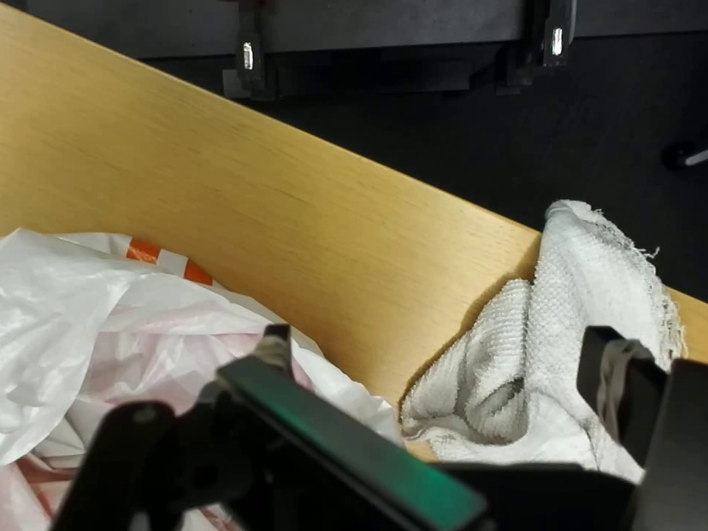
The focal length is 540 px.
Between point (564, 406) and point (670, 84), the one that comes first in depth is point (564, 406).
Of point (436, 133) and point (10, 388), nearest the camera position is point (10, 388).
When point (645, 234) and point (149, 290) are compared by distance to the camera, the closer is point (149, 290).
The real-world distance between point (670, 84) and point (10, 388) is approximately 1.38 metres.
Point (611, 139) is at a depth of 1.26 metres.
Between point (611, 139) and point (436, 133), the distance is 0.40 metres.
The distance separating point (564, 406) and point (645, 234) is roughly 1.05 metres.
